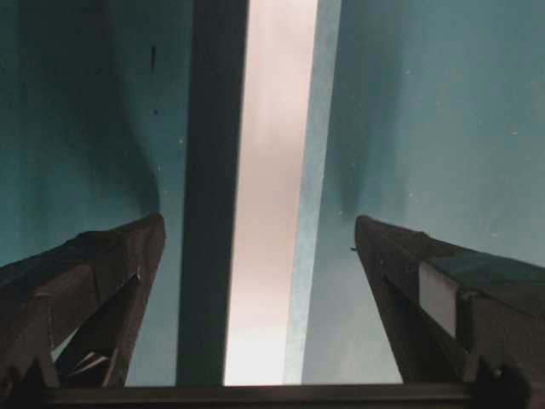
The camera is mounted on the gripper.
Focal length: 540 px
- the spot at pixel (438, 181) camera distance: 7 inches.
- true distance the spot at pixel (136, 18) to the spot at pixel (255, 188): 2 inches.
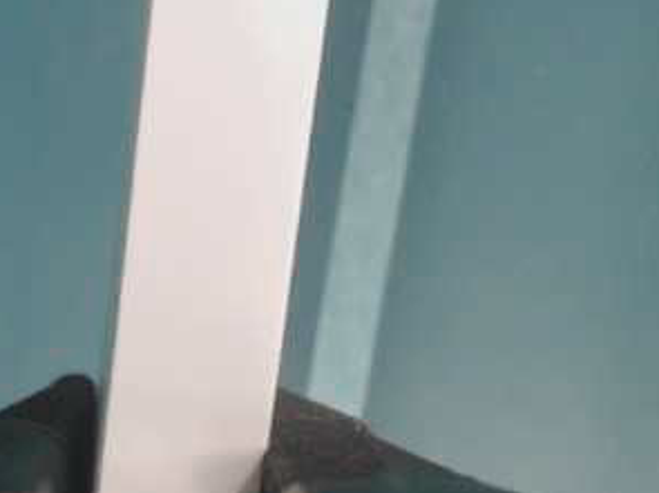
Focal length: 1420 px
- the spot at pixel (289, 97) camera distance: 5 inches.
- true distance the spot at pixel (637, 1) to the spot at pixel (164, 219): 7 inches.
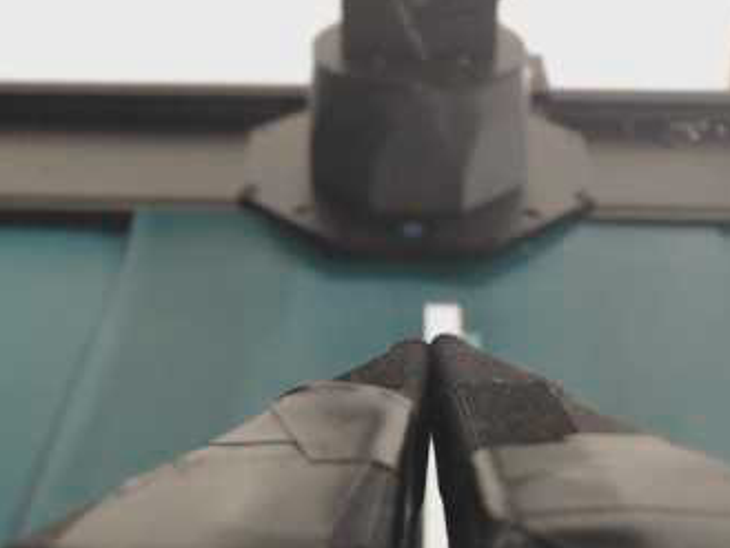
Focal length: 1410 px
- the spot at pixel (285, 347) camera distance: 24 inches.
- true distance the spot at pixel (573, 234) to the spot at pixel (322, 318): 6 inches.
